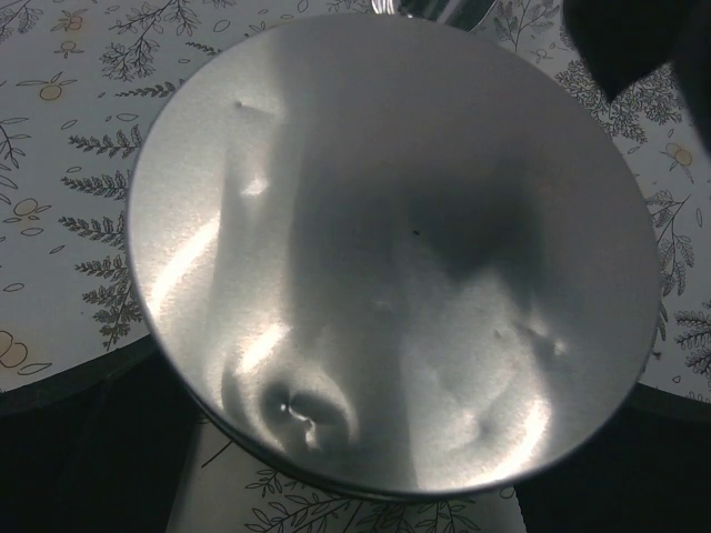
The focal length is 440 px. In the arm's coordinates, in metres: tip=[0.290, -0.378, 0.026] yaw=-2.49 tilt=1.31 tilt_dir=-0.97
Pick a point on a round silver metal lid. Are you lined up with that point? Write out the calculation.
Round silver metal lid: pixel (391, 239)
Spot straight below the gripper: (342, 323)
Offset right in the picture: about -0.007 m, after correcting for the viewing angle (in raw pixels, the point is right of the landing spot)
Offset up in the picture: about -0.015 m, after correcting for the viewing angle (in raw pixels, the point is above the landing spot)
Picture right, in the arm's axes = (cos(yaw), sin(yaw)) = (cos(-2.49), sin(-2.49)) = (-0.795, -0.606)
Picture up, in the arm's axes = (-sin(yaw), cos(yaw)) = (0.606, -0.795)
Move = offset right * picture right + offset up * picture up = -0.007 * (-0.795, -0.606) + (-0.015) * (0.606, -0.795) = (-0.004, 0.016) m
Goal = tip + move = (0.290, -0.378) + (-0.004, 0.016) = (0.286, -0.362) m
Length of the move = sqrt((-0.004)^2 + 0.016^2) = 0.016 m
Lined up (within 0.02 m)? 0.016 < 0.02, so yes
